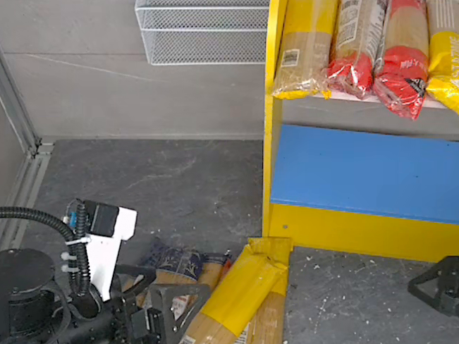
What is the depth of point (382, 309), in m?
0.958
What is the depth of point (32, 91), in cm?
120.0
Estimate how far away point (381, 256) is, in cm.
102.6
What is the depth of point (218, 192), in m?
1.133
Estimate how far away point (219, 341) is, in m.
0.850
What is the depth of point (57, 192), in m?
1.136
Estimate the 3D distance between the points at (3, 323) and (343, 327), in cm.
66.6
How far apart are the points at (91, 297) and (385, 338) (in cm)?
60.5
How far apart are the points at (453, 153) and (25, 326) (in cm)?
85.5
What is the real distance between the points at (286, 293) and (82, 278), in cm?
55.8
